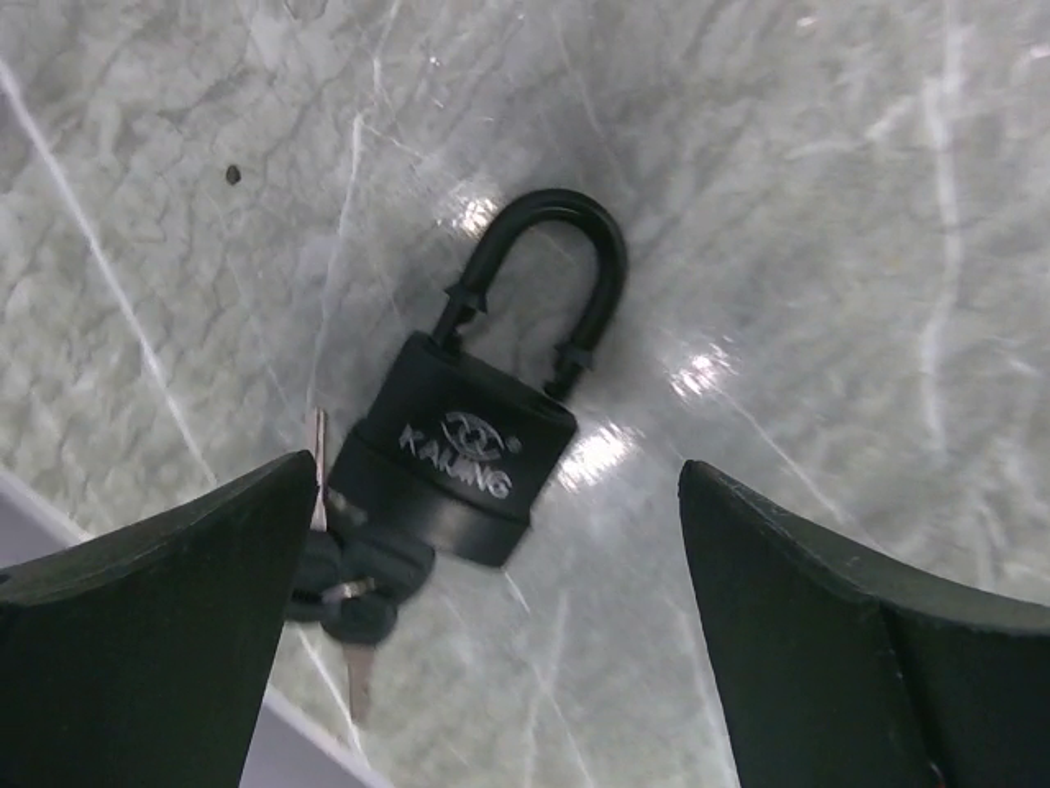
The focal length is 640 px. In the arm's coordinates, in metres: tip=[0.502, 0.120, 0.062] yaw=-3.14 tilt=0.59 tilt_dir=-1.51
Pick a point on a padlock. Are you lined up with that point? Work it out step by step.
Padlock: pixel (453, 452)
Spot straight below the gripper: (504, 441)
Error right in the picture: about -0.013 m
Error up in the picture: about -0.002 m
Picture right, in the arm's axes = (cos(yaw), sin(yaw)) = (cos(-3.14), sin(-3.14)) = (-1.000, -0.002)
Picture up, in the arm's axes = (-sin(yaw), cos(yaw)) = (0.002, -1.000)
Move = error right * picture right + error up * picture up = -0.013 * (-1.000, -0.002) + (-0.002) * (0.002, -1.000) = (0.013, 0.002) m
Target = tip + move = (0.502, 0.120) + (0.013, 0.002) = (0.515, 0.122) m
Length of the move = sqrt(0.013^2 + 0.002^2) = 0.013 m
Lined up (within 0.02 m)? 0.013 < 0.02, so yes
